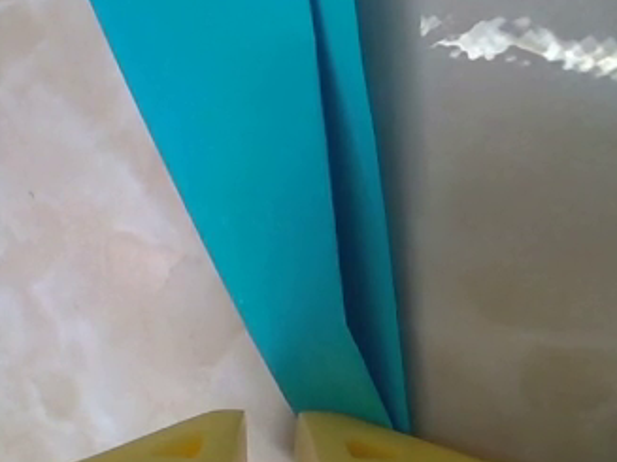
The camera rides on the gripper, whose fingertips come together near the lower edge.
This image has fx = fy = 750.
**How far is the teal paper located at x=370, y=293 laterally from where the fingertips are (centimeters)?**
1.0 cm to the right

